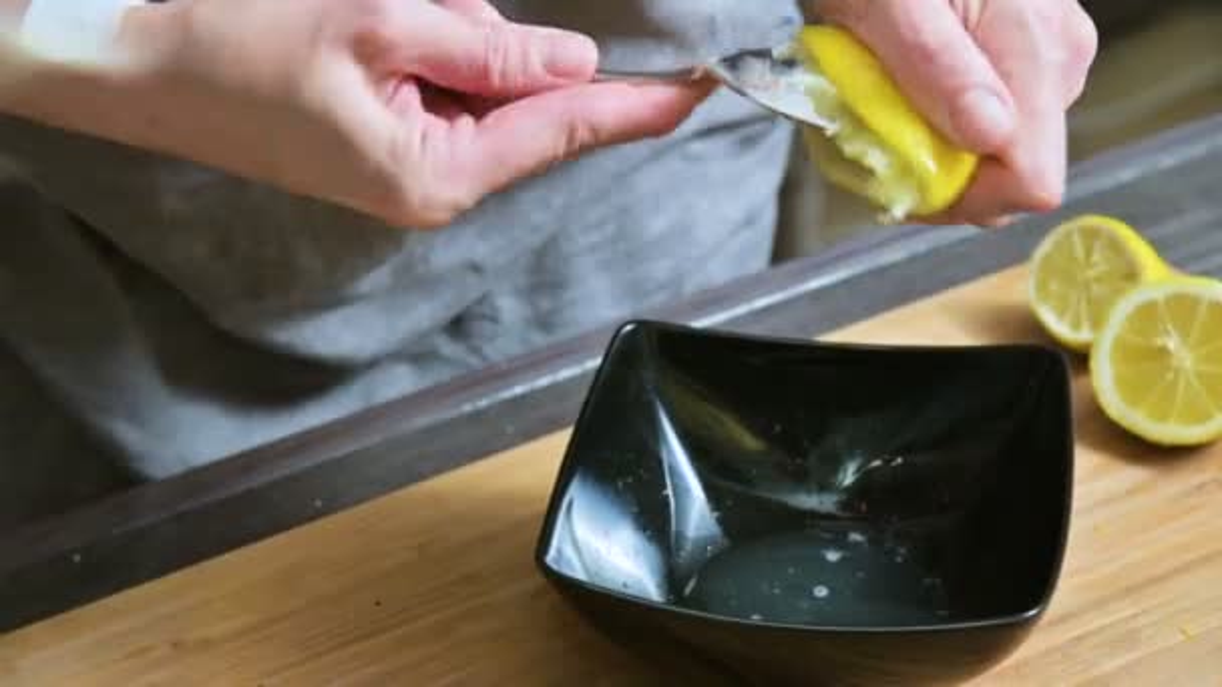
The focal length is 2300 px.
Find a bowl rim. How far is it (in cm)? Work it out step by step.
Pixel: (815, 344)
Edge pixels: (553, 481), (1072, 477)
Size in pixels = √((1072 - 553)² + (481 - 477)²) = 519 px
Physical size ≈ 14.0 cm
Distance from the camera = focal length · physical size / size in pixels = 2300 · 14.0 / 519 = 62.0 cm
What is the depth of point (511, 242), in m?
0.74
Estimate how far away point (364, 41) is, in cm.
59.2
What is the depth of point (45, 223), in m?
0.72
